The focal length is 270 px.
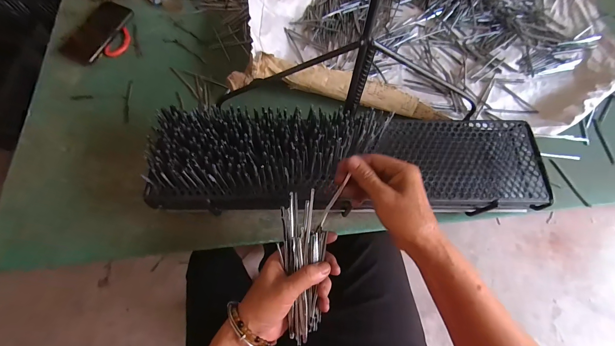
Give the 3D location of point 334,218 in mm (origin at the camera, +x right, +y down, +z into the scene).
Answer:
(46, 79, 465)

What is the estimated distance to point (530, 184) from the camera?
1.368ft

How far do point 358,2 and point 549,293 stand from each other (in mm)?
1214

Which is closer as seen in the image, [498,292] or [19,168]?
[19,168]

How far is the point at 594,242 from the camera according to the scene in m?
1.090

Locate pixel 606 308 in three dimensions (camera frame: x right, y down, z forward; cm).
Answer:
(111.6, 50.6, 101.0)

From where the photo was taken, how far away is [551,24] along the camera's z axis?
650mm

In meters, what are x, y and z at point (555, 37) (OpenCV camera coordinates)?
(0.576, -0.314, 0.627)

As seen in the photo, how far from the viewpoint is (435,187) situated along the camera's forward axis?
0.408 meters

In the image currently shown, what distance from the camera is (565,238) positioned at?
1095 millimetres

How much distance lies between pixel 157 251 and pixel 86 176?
0.608 feet

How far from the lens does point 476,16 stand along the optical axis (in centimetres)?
64.6

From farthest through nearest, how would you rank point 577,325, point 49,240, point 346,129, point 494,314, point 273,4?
point 577,325 > point 273,4 > point 49,240 > point 346,129 > point 494,314

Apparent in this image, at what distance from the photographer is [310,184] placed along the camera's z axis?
407 millimetres

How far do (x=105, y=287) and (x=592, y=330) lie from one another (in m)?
1.778

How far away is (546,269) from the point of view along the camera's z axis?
3.397 ft

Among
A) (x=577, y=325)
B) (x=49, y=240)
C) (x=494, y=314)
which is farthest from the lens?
(x=577, y=325)

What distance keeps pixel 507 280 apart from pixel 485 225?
209 mm

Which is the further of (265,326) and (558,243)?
(558,243)

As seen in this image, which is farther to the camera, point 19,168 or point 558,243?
point 558,243

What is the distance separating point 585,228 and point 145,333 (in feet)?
5.669

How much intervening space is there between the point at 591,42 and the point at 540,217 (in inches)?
30.06

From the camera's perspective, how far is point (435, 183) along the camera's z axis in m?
0.410
